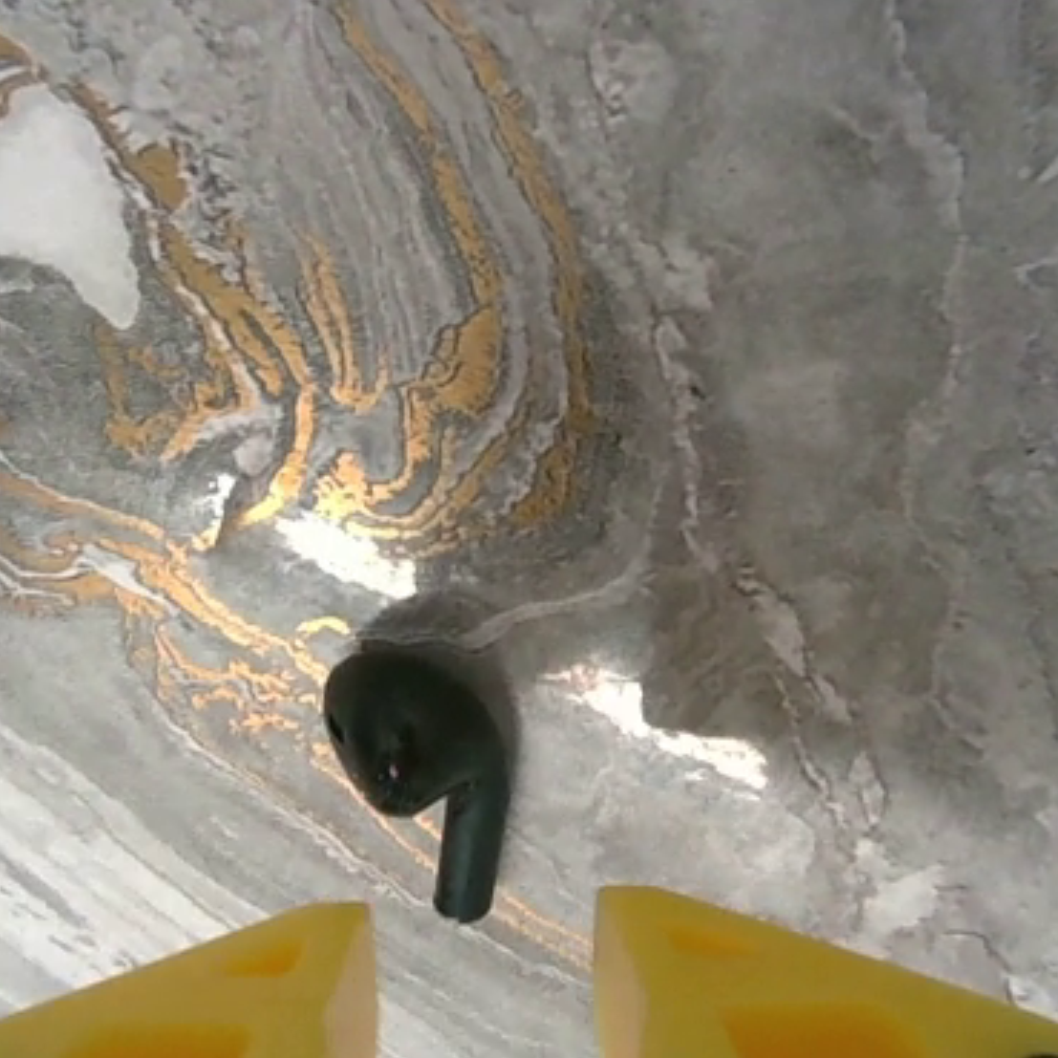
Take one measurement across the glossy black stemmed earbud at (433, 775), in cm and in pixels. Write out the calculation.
Actual size ≈ 1.4 cm
Edges: (381, 810), (498, 732)
Apparent size = √((498 - 381)² + (810 - 732)²) = 141 px
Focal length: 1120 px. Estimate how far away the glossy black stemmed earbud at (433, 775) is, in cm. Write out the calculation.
Distance from the camera = focal length × actual size / apparent size = 1120 × 1.4 / 141 = 11.1 cm
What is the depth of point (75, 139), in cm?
9.8
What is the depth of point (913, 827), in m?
0.106
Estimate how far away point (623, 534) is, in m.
0.101
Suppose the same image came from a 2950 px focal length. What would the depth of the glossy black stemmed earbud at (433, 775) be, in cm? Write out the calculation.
Distance from the camera = focal length × actual size / apparent size = 2950 × 1.4 / 141 = 29.3 cm
